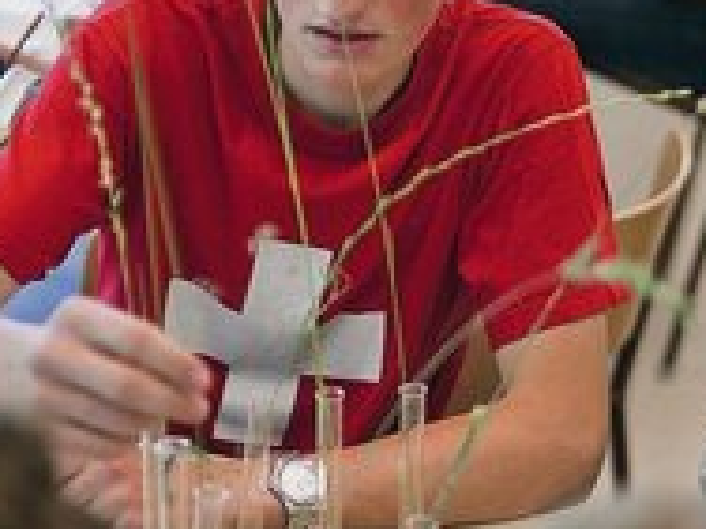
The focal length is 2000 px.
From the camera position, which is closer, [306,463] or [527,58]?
[306,463]

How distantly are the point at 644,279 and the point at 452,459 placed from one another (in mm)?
555

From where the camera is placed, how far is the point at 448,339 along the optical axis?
183 cm

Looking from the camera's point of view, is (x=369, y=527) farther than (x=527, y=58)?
No

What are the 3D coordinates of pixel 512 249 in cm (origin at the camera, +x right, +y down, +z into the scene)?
(14, -1, 176)

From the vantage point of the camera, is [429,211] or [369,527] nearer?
[369,527]

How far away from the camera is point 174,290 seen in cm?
174

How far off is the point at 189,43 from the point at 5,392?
45 centimetres

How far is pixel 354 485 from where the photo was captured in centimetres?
153

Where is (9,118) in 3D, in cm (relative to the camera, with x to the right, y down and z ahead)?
(-38, -16, 220)

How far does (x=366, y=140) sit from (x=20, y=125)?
314 mm

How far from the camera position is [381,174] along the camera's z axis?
1761 mm

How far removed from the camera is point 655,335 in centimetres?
372

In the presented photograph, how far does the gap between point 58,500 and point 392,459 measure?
2.65 feet

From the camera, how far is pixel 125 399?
4.18 ft

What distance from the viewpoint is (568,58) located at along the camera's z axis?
1820mm

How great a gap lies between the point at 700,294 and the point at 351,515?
8.04 feet

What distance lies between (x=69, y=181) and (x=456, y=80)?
35 centimetres

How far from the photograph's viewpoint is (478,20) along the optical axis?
1.82 meters

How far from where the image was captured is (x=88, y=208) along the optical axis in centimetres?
177

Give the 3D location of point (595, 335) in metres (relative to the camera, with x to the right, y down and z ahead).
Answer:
(0.21, 0.06, 1.73)
